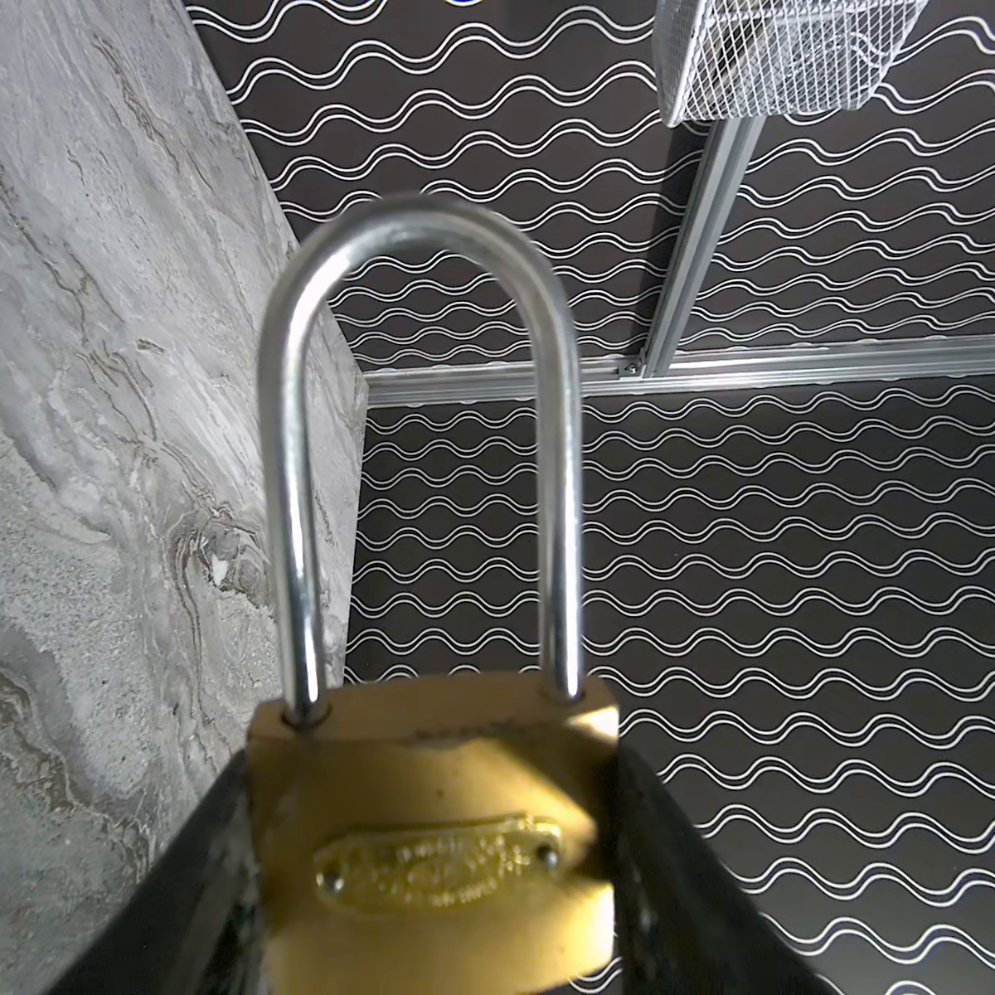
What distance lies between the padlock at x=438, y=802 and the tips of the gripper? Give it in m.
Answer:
About 0.01 m.
